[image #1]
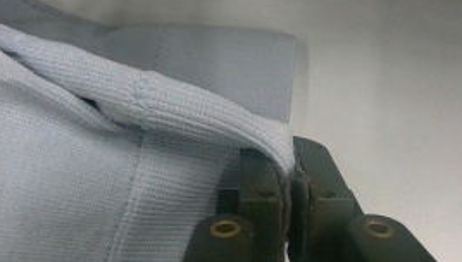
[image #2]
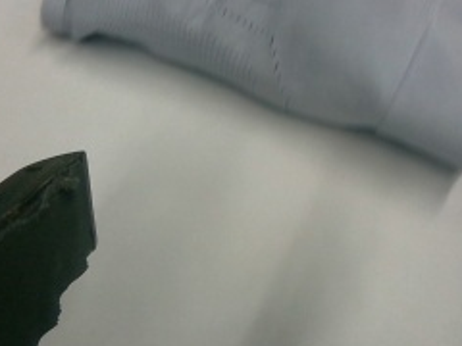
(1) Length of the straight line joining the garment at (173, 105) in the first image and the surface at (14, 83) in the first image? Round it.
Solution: 6 cm
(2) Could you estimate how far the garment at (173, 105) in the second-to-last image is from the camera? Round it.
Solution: 11 cm
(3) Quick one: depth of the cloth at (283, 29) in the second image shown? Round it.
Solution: 21 cm
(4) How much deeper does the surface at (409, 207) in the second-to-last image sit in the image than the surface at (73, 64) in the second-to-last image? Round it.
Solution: 3 cm
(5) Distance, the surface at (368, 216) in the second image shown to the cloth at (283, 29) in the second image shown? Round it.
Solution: 10 cm
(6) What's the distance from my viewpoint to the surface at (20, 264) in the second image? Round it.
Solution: 7 cm
